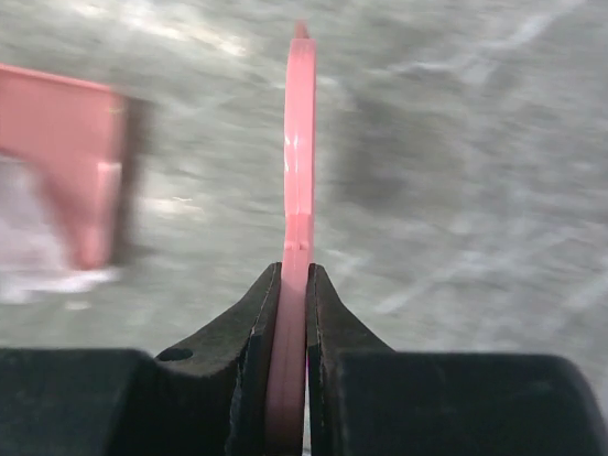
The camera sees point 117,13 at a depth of 29.7 cm.
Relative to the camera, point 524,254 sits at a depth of 31.7 cm.
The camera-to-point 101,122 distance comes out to 31.6 cm.
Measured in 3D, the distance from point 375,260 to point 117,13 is 25.3 cm.
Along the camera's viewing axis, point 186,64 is 30.2 cm out.
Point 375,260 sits 32.6 cm from the camera.
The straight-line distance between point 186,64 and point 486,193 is 23.1 cm.
